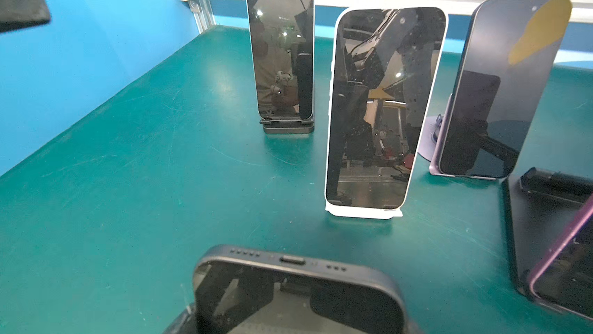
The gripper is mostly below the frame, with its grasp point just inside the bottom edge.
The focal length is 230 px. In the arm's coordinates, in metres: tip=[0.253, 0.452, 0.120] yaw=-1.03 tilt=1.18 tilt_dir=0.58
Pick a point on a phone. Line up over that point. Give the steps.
Phone: pixel (517, 27)
Where the gripper would land: (283, 313)
Error right in the picture ≈ 0.203 m
Error up in the picture ≈ 0.196 m
Picture right, in the arm's axes = (cos(yaw), sin(yaw)) = (cos(-1.03), sin(-1.03)) = (0.515, -0.857)
Picture up, in the arm's axes = (-sin(yaw), cos(yaw)) = (0.857, 0.515)
Move = error right × picture right + error up × picture up = 0.203 × (0.515, -0.857) + 0.196 × (0.857, 0.515) = (0.273, -0.073) m
New position = tip + move = (0.253, 0.452) + (0.273, -0.073) = (0.526, 0.379) m
Distance to move = √(0.273² + (-0.073)²) = 0.283 m
Lined up before moving (within 0.02 m)? 0.283 ≥ 0.02, so no
